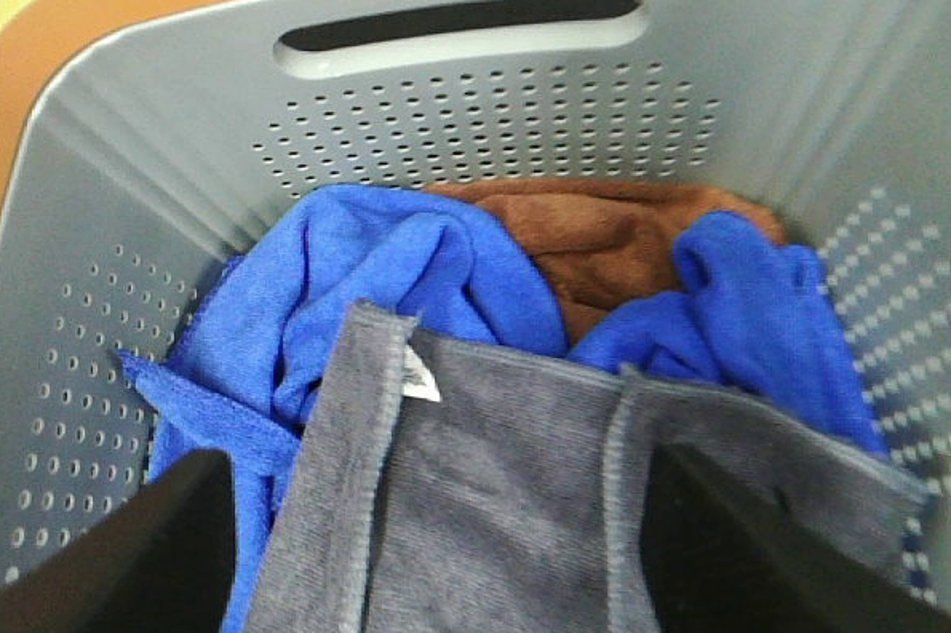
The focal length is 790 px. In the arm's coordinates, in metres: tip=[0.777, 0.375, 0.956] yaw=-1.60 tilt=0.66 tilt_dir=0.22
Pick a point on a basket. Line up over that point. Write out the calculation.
Basket: pixel (779, 75)
Going straight down, the gripper lands at: (505, 511)
Gap right in the image ≈ 0.089 m
Gap up in the image ≈ 0.133 m
Image right, in the arm's axes = (cos(yaw), sin(yaw)) = (cos(-1.60), sin(-1.60)) = (-0.029, -1.000)
Image up, in the arm's axes = (-sin(yaw), cos(yaw)) = (1.000, -0.029)
Move = gap right × image right + gap up × image up = 0.089 × (-0.029, -1.000) + 0.133 × (1.000, -0.029) = (0.130, -0.093) m
New position = tip + move = (0.777, 0.375) + (0.130, -0.093) = (0.907, 0.282) m
Length of the move = √(0.130² + (-0.093)²) = 0.160 m
Lined up already (within 0.02 m)? 0.160 ≥ 0.02, so no
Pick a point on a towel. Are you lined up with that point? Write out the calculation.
Towel: pixel (596, 235)
Going straight down, the gripper lands at: (505, 511)
Gap right in the image ≈ 0.035 m
Gap up in the image ≈ 0.108 m
Image right, in the arm's axes = (cos(yaw), sin(yaw)) = (cos(-1.60), sin(-1.60)) = (-0.029, -1.000)
Image up, in the arm's axes = (-sin(yaw), cos(yaw)) = (1.000, -0.029)
Move = gap right × image right + gap up × image up = 0.035 × (-0.029, -1.000) + 0.108 × (1.000, -0.029) = (0.107, -0.038) m
New position = tip + move = (0.777, 0.375) + (0.107, -0.038) = (0.884, 0.337) m
Length of the move = √(0.107² + (-0.038)²) = 0.114 m
Lined up (within 0.02 m)? 0.114 ≥ 0.02, so no
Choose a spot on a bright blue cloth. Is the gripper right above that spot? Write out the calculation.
Bright blue cloth: pixel (753, 326)
Going straight down, the gripper lands at: (505, 511)
Gap right in the image ≈ 0.082 m
Gap up in the image ≈ 0.060 m
Image right, in the arm's axes = (cos(yaw), sin(yaw)) = (cos(-1.60), sin(-1.60)) = (-0.029, -1.000)
Image up, in the arm's axes = (-sin(yaw), cos(yaw)) = (1.000, -0.029)
Move = gap right × image right + gap up × image up = 0.082 × (-0.029, -1.000) + 0.060 × (1.000, -0.029) = (0.058, -0.084) m
New position = tip + move = (0.777, 0.375) + (0.058, -0.084) = (0.835, 0.291) m
Length of the move = √(0.058² + (-0.084)²) = 0.102 m
Lined up (within 0.02 m)? 0.102 ≥ 0.02, so no
